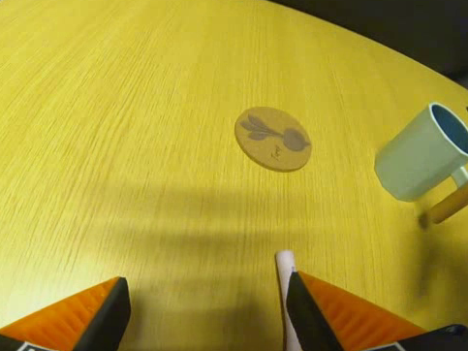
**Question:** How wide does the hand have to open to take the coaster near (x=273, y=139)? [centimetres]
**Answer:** Roughly 7.6 cm.

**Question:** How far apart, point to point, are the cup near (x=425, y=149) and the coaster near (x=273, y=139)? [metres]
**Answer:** Roughly 0.147 m.

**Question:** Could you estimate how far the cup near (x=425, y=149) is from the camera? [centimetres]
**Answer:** Roughly 23.8 cm.

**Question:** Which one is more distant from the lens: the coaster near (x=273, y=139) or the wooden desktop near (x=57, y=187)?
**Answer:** The coaster.

